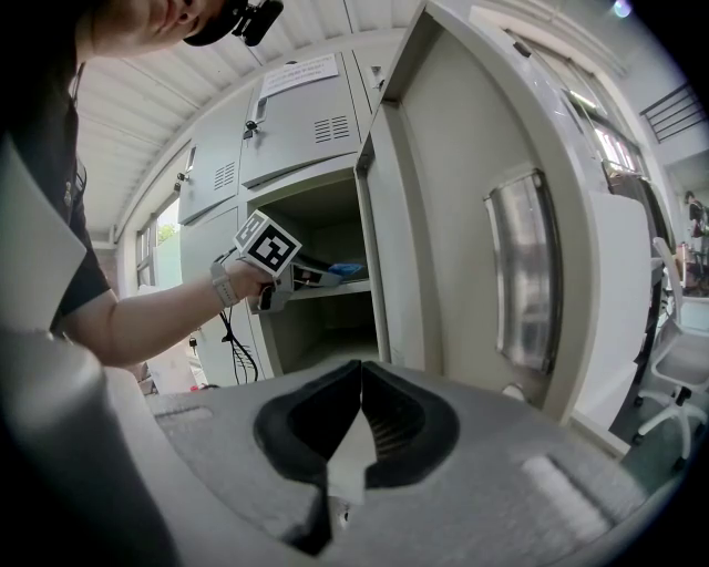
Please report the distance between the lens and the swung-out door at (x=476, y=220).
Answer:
8.6 cm.
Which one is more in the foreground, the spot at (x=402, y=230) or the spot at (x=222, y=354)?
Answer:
The spot at (x=402, y=230).
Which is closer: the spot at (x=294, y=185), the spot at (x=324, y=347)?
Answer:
The spot at (x=294, y=185).
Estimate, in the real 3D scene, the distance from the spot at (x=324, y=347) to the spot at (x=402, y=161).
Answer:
56.3 cm.
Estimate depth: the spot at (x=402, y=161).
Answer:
12.9 cm.
